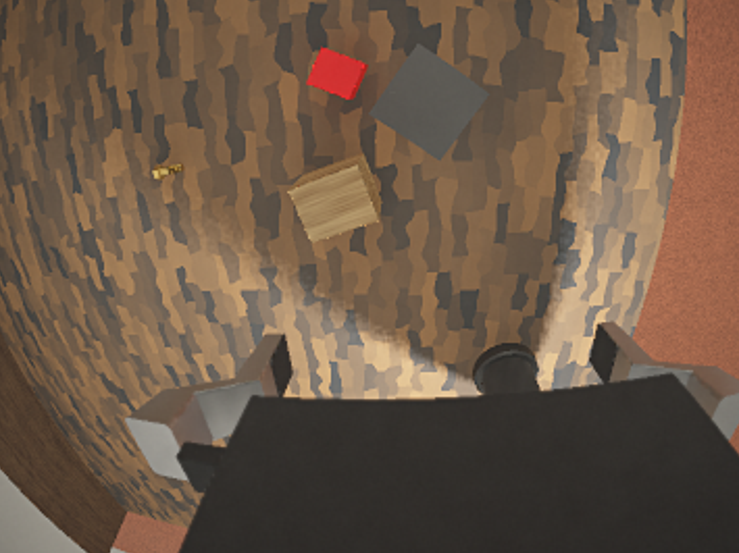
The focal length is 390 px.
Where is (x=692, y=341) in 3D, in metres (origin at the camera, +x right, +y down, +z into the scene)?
(1.501, 0.321, 1.381)

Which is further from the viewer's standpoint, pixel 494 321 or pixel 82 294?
pixel 82 294

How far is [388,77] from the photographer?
34.7 cm

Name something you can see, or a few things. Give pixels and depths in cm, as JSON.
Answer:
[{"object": "tile", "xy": [429, 102], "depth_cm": 35.3}, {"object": "bolt", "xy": [167, 171], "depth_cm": 39.2}, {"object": "block", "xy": [336, 73], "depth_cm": 31.0}]

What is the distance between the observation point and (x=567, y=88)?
0.332 metres

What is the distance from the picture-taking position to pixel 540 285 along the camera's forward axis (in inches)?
17.44

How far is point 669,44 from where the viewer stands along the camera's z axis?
288 millimetres

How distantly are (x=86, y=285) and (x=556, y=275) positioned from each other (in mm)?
661

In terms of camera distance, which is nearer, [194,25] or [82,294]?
[194,25]

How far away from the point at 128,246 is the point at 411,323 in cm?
38.7

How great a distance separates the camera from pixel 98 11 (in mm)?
311

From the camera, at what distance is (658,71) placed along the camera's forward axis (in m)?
0.306

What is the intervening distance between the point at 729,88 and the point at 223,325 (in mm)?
1688

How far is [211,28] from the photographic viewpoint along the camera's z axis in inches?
12.87

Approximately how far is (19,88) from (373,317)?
1.975ft

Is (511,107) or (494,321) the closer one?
(511,107)

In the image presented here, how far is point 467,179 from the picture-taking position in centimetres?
39.0

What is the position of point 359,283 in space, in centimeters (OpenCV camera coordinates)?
(-1.2, 0.8, 45.7)
